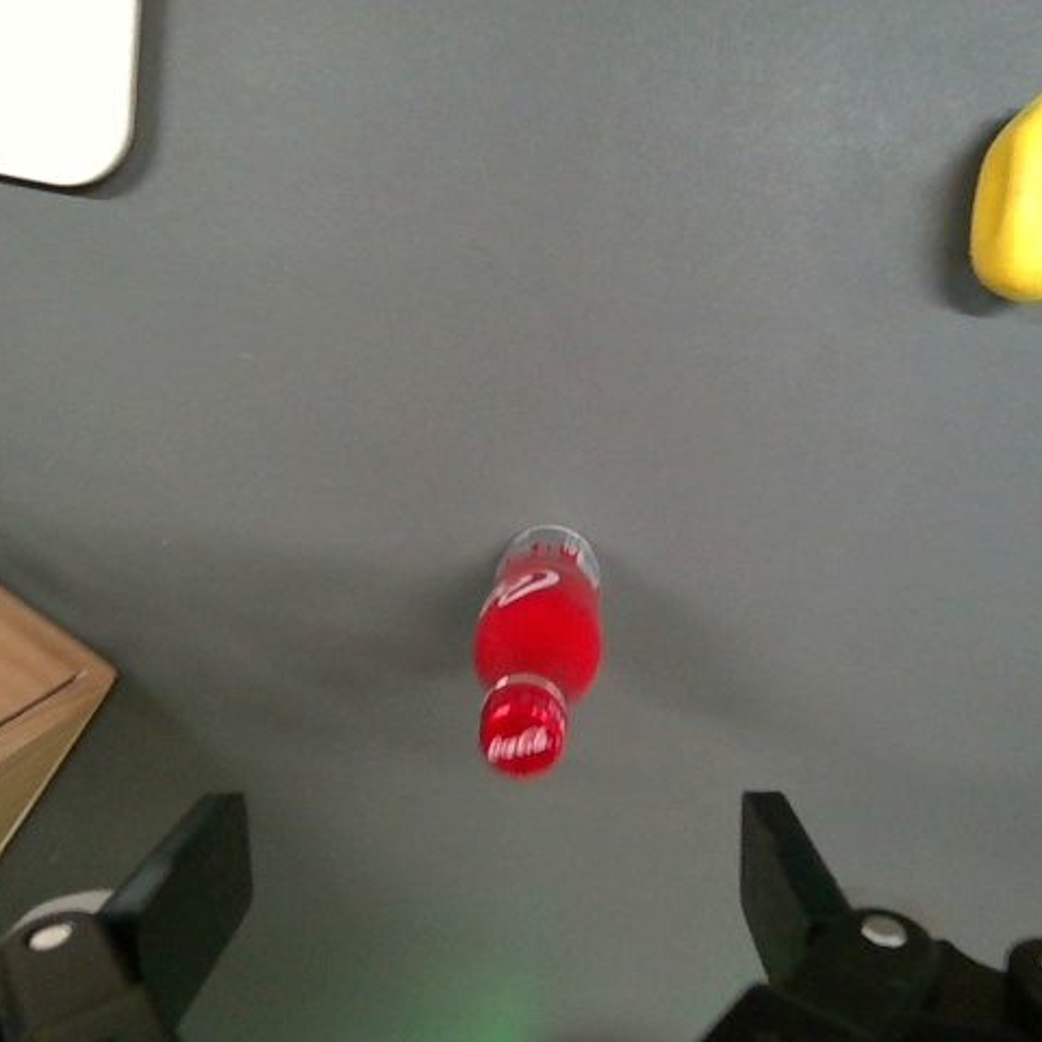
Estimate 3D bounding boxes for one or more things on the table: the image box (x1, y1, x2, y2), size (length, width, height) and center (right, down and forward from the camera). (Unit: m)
red coca-cola bottle: [473, 525, 601, 777], [0.047, 0.042, 0.186], [0.009, 0.039, 0.352] m

